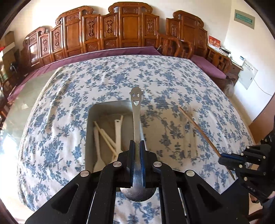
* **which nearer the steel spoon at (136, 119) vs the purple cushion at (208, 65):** steel spoon
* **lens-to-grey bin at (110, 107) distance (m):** 0.279
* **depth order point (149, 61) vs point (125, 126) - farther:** point (149, 61)
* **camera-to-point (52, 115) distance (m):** 0.292
